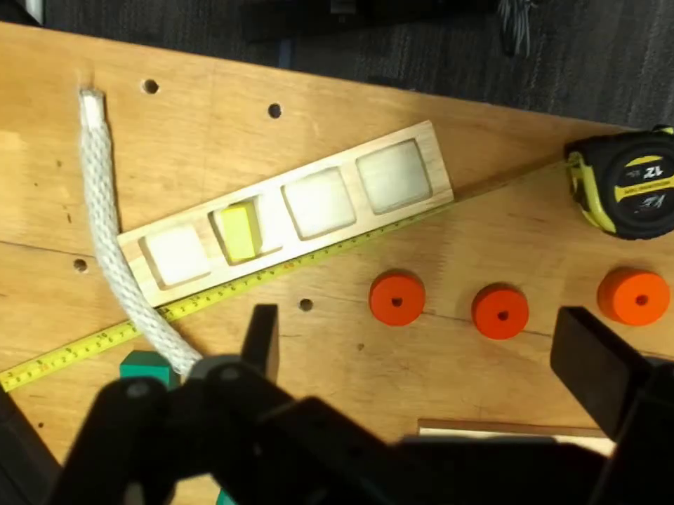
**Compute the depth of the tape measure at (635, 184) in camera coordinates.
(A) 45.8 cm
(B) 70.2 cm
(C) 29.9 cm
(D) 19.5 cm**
(C) 29.9 cm

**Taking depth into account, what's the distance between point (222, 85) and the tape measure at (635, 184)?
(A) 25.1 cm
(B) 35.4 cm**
(A) 25.1 cm

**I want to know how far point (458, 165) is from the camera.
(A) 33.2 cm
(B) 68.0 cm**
(A) 33.2 cm

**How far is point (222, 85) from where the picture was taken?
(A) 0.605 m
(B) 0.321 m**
(B) 0.321 m

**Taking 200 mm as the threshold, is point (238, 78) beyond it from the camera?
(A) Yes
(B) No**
(A) Yes

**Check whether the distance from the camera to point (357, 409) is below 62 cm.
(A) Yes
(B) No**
(A) Yes

